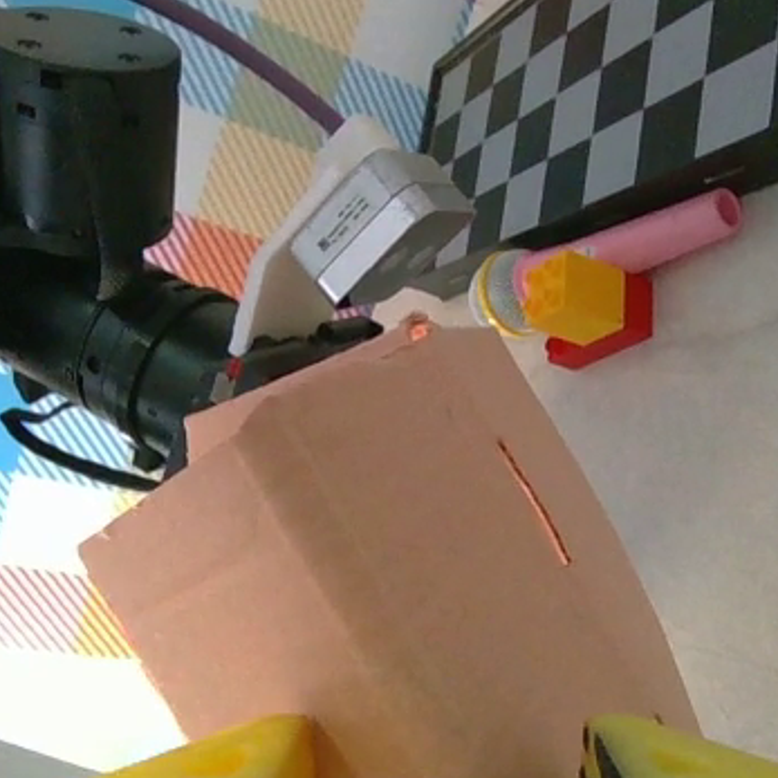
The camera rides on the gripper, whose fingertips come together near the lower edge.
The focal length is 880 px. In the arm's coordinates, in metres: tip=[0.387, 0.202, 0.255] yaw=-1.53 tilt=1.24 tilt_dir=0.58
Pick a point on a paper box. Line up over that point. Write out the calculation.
Paper box: at (380, 554)
Spot straight below the gripper: (445, 761)
Gap right in the image ≈ 0.010 m (measured in the arm's xy plane; from this camera angle, the point appears left of the landing spot)
Gap up in the image ≈ 0.018 m
Image right, in the arm's axes = (cos(yaw), sin(yaw)) = (cos(-1.53), sin(-1.53)) = (0.041, -0.999)
Image up, in the arm's axes = (-sin(yaw), cos(yaw)) = (0.999, 0.041)
Move = gap right · image right + gap up · image up = 0.010 · (0.041, -0.999) + 0.018 · (0.999, 0.041) = (0.018, -0.009) m
Goal = tip + move = (0.387, 0.202) + (0.018, -0.009) = (0.405, 0.193) m
Length of the move = √(0.018² + (-0.009)²) = 0.02012 m
Lined up already (within 0.02 m)? 0.02012 ≥ 0.02, so no
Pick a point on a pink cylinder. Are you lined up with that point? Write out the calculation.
Pink cylinder: at (702, 223)
Spot straight below the gripper: (445, 761)
Gap right in the image ≈ -0.115 m (measured in the arm's xy plane; from this camera angle, the point appears right of the landing spot)
Gap up in the image ≈ 0.263 m
Image right, in the arm's axes = (cos(yaw), sin(yaw)) = (cos(-1.53), sin(-1.53)) = (0.041, -0.999)
Image up, in the arm's axes = (-sin(yaw), cos(yaw)) = (0.999, 0.041)
Move = gap right · image right + gap up · image up = -0.115 · (0.041, -0.999) + 0.263 · (0.999, 0.041) = (0.258, 0.126) m
Goal = tip + move = (0.387, 0.202) + (0.258, 0.126) = (0.645, 0.328) m
Length of the move = √(0.258² + 0.126²) = 0.287 m
Lined up (within 0.02 m)? 0.287 ≥ 0.02, so no
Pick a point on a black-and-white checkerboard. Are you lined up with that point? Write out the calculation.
Black-and-white checkerboard: at (653, 54)
Spot straight below the gripper: (445, 761)
Gap right in the image ≈ -0.106 m (measured in the arm's xy plane; from this camera angle, the point appears right of the landing spot)
Gap up in the image ≈ 0.352 m
Image right, in the arm's axes = (cos(yaw), sin(yaw)) = (cos(-1.53), sin(-1.53)) = (0.041, -0.999)
Image up, in the arm's axes = (-sin(yaw), cos(yaw)) = (0.999, 0.041)
Move = gap right · image right + gap up · image up = -0.106 · (0.041, -0.999) + 0.352 · (0.999, 0.041) = (0.347, 0.120) m
Goal = tip + move = (0.387, 0.202) + (0.347, 0.120) = (0.734, 0.322) m
Length of the move = √(0.347² + 0.120²) = 0.367 m
Lined up (within 0.02 m)? 0.367 ≥ 0.02, so no
